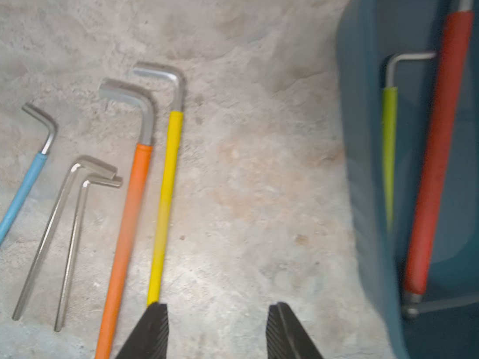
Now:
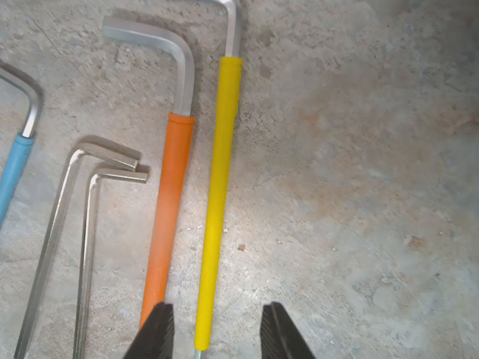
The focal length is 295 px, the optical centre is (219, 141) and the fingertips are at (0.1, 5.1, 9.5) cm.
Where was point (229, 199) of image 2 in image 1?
[174, 202]
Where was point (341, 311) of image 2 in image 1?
[252, 289]
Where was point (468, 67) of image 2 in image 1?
[322, 124]
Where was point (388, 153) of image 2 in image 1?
[278, 175]
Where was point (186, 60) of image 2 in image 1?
[149, 111]
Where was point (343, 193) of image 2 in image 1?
[250, 201]
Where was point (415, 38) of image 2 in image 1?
[289, 105]
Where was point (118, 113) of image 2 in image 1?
[104, 142]
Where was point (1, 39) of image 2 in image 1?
[35, 92]
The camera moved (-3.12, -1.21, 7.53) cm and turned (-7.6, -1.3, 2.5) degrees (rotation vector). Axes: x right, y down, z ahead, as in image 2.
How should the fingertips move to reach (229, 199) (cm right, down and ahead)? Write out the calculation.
Same point in image 1: (174, 202)
Lens distortion: small
With the camera's turn undone = (174, 202) rotated by (7.6, 1.3, -2.5) degrees = (183, 164)
Disparity in x = 183 - 229 = -46 px
Pixels from centre = 183 - 219 = -36 px
Depth = (focal length * move right - pixels from centre * move ahead) / disparity = (295 * (-3.12) - (-36) * 7.53) / (-46) = (-920.4 - (-271.08)) / (-46) = -649.32 / (-46) = 14.1 cm
Right of the camera ≈ 0.5 cm
Down from the camera ≈ 2.6 cm
Offset = (right, down, depth) - fingertips = (0.5, 2.6, 14.1) - (0.1, 5.1, 9.5) = (0.4, -2.5, 4.6) cm
Between the fingers? no
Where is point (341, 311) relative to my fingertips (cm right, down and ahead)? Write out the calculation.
Same point in image 1: (252, 289)
Lens distortion: small
With the camera's turn undone = (252, 289) rotated by (7.6, 1.3, -2.5) degrees = (262, 242)
Disparity in x = 262 - 341 = -79 px
Pixels from centre = 262 - 219 = 43 px
Depth = (focal length * move right - pixels from centre * move ahead) / disparity = (295 * (-3.12) - 43 * 7.53) / (-79) = (-920.4 - 323.79) / (-79) = -1244.19 / (-79) = 15.7 cm
Right of the camera ≈ 6.5 cm
Down from the camera ≈ 8.4 cm
Offset = (right, down, depth) - fingertips = (6.5, 8.4, 15.7) - (0.1, 5.1, 9.5) = (6.4, 3.3, 6.2) cm
Between the fingers? no
